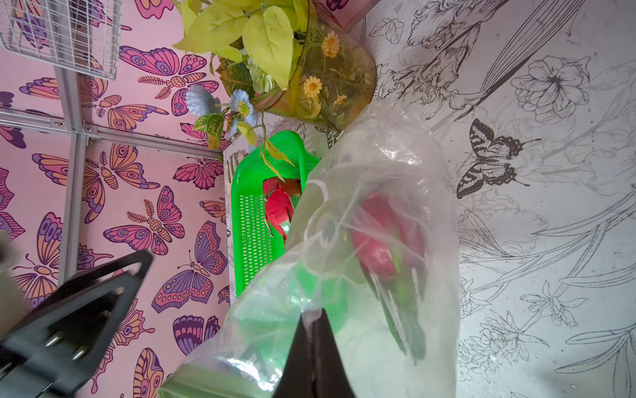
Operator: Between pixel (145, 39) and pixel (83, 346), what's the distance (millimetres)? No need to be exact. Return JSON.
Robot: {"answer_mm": 495}
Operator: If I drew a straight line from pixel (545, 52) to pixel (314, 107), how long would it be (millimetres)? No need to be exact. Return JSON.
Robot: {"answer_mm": 266}
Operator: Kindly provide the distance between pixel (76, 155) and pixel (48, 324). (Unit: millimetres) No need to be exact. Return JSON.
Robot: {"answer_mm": 667}
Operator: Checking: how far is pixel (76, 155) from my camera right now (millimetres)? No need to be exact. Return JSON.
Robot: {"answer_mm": 622}
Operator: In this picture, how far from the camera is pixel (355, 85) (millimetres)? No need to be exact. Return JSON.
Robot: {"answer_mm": 347}
